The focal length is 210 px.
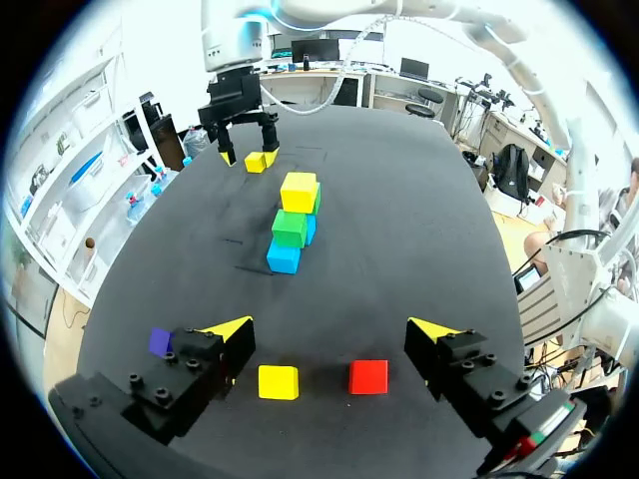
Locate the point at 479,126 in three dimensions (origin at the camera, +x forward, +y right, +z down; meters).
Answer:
(1.599, 1.662, -1.300)

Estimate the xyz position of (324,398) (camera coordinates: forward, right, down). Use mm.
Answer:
(158, -4, 145)

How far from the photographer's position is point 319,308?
0.705 feet

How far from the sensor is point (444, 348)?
0.066 m

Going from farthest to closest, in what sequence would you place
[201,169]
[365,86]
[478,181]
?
[365,86] → [478,181] → [201,169]

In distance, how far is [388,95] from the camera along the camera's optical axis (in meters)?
2.091

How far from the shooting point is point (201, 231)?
280 millimetres

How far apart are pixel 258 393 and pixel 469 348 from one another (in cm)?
18.8

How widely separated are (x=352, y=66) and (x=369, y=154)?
2452 millimetres

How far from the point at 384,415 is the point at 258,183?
0.383 m

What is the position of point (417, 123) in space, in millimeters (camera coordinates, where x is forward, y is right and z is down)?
(569, 294, -400)

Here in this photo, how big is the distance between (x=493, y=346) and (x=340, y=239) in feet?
0.811

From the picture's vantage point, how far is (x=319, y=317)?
209 mm

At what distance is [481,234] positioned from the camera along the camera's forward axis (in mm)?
280

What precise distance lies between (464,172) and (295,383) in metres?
0.509

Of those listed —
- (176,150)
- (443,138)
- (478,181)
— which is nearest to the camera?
(443,138)

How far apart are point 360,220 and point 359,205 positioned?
0.102ft

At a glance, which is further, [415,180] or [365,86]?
[365,86]

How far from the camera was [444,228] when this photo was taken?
0.936 feet

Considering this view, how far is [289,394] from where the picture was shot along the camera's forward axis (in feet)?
0.448

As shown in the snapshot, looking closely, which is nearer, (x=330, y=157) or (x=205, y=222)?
(x=205, y=222)

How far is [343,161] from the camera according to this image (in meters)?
0.387

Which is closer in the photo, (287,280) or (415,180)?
(287,280)
